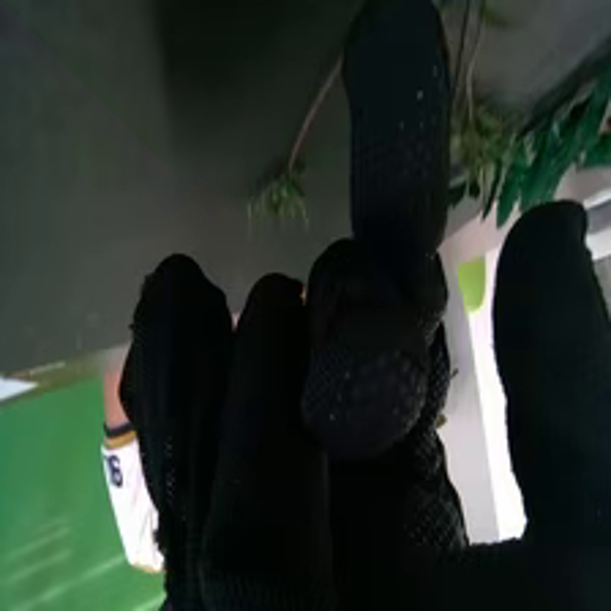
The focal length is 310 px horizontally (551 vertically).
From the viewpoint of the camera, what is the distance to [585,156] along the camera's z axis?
0.162 m

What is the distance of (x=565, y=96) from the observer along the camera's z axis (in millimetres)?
157

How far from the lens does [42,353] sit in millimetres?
247

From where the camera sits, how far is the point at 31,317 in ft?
0.643

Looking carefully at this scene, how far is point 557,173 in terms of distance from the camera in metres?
0.166

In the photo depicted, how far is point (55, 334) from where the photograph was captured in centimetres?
22.8

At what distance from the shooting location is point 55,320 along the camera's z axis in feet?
0.690

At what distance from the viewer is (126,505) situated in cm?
71.4
